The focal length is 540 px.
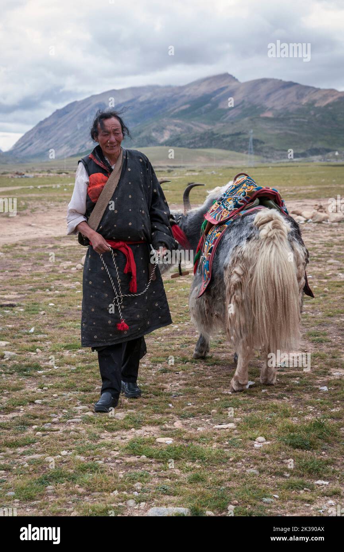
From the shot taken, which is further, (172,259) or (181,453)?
(172,259)

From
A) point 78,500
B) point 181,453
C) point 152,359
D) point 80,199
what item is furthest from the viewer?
point 152,359

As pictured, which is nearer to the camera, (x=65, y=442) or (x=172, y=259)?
(x=65, y=442)

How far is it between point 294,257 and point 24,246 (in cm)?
897

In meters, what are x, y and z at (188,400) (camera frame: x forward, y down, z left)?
(4.03, 0.93, -0.12)

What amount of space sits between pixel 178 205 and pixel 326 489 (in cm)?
1540

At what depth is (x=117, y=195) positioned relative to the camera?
148 inches

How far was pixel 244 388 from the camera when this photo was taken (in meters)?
4.19

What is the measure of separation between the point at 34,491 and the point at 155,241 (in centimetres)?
191

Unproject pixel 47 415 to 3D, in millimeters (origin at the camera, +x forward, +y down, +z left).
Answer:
(3701, 961, 856)

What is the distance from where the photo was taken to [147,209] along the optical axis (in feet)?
13.0

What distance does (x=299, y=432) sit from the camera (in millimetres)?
3258

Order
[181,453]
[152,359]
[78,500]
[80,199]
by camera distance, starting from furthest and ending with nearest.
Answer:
[152,359], [80,199], [181,453], [78,500]

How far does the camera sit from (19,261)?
10039mm

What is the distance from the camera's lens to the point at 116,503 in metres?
2.55

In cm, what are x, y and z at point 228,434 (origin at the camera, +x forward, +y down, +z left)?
(333, 98, -35)

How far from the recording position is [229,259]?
4055mm

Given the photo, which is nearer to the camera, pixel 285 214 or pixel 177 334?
pixel 285 214

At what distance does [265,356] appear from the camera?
4.20 m

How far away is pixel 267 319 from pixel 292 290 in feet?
0.89

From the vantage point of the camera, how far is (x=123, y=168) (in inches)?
151

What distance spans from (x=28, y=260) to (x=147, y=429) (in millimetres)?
7315
